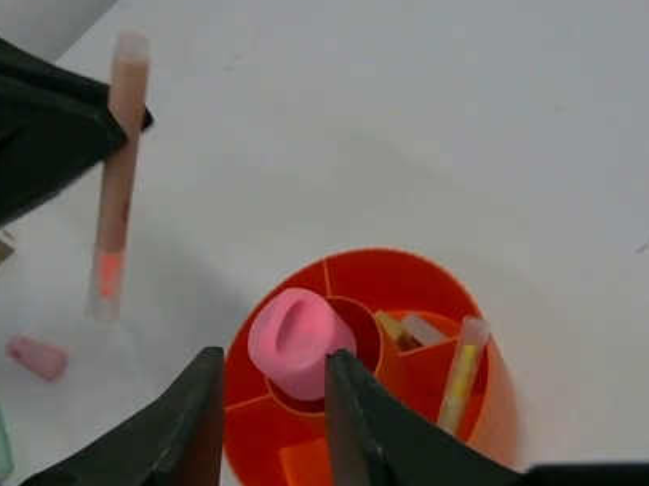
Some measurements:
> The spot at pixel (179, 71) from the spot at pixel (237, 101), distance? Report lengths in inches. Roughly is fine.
5
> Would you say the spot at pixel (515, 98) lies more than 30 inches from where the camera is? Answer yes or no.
no
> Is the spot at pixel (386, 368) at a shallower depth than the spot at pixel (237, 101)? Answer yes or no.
yes
